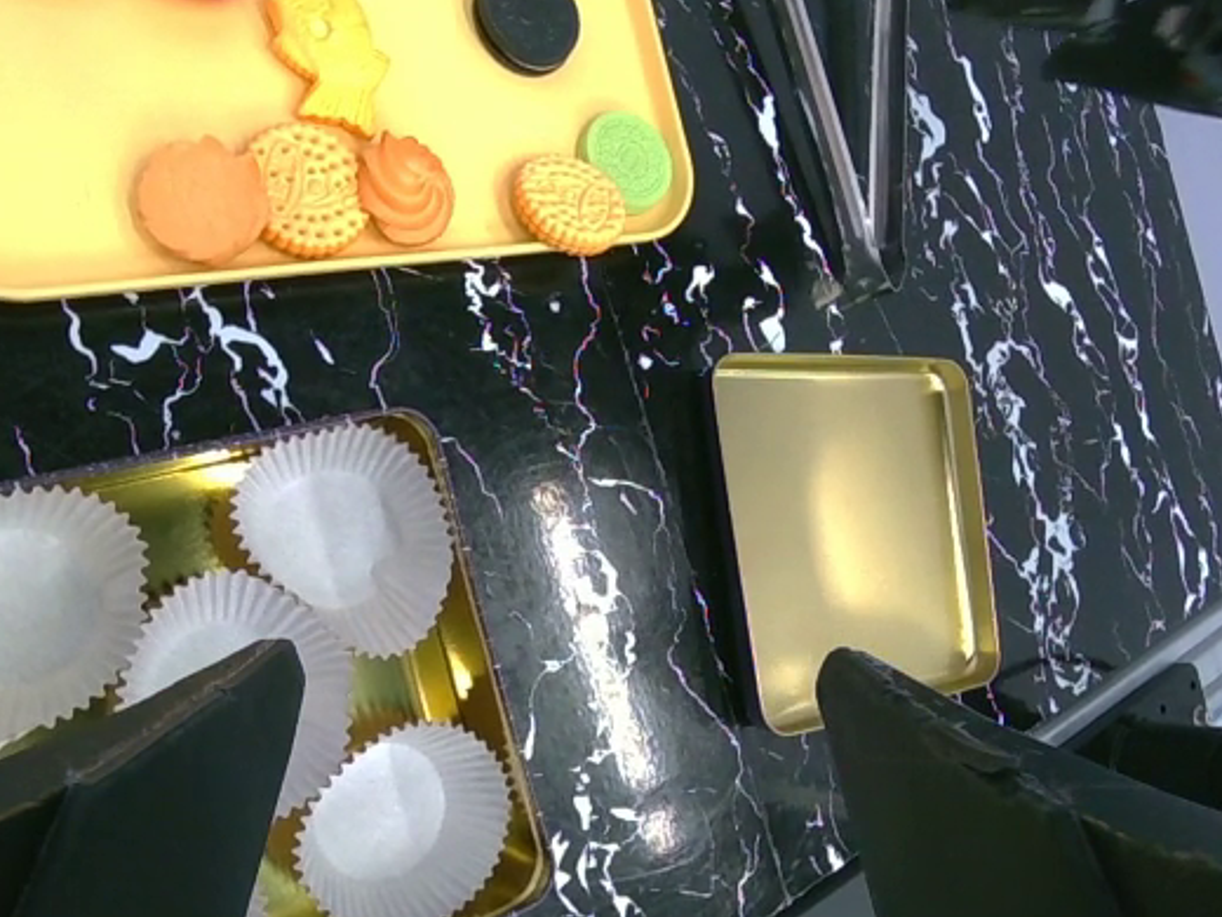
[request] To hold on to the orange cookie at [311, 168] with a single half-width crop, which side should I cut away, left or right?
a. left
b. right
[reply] b. right
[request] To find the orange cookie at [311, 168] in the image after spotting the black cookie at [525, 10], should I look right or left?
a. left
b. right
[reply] a. left
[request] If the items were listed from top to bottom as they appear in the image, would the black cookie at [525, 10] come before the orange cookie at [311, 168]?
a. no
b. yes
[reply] b. yes
